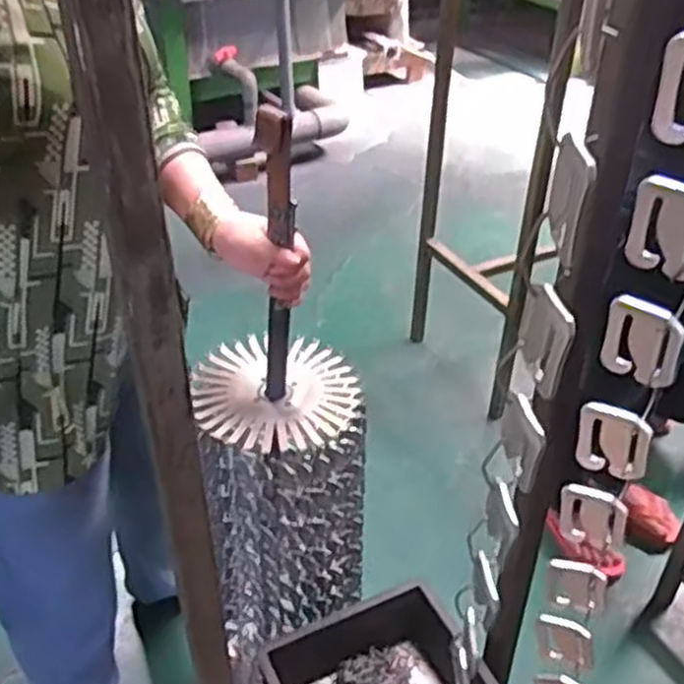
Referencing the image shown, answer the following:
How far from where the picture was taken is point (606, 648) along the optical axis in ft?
4.951

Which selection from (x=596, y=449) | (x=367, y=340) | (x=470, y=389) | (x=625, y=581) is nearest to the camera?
(x=596, y=449)

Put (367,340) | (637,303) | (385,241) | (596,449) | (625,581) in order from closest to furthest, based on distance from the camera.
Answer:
(637,303), (596,449), (625,581), (367,340), (385,241)

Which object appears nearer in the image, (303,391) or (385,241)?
(303,391)

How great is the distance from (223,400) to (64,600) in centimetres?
33.5

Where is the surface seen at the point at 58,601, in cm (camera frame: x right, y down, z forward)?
(-35.8, 32.8, 97.5)

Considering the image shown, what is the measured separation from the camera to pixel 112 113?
0.387 metres

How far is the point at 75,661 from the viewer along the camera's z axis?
3.568 ft

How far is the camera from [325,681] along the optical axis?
3.463 ft

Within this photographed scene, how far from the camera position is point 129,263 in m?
0.433

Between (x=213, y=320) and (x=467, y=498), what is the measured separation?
1.221 metres

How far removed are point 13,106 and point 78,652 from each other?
0.776 metres

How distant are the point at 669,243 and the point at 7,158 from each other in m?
0.525

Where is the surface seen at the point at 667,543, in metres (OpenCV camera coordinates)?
(0.680, 0.421, 1.608)

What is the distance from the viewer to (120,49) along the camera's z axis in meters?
0.372

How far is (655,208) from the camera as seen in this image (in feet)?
1.049

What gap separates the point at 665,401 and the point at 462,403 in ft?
1.625

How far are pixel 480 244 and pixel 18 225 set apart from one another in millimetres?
2069

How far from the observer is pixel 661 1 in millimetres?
993

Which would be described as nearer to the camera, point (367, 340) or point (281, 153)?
point (281, 153)

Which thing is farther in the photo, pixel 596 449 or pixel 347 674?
pixel 347 674

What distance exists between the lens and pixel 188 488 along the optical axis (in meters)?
0.546

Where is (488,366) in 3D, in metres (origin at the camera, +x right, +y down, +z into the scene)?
(0.402, 0.068, 2.120)
